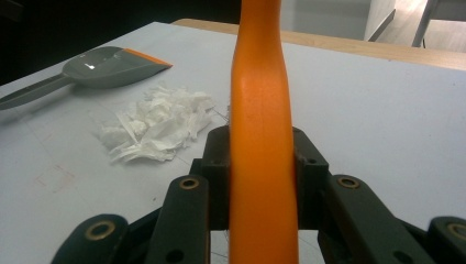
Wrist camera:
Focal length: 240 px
### wondering how long the white tissue paper is
13.4 cm

### How far is the white tissue paper at x=162, y=120 to the orange plastic brush handle at x=263, y=187?
21.9 cm

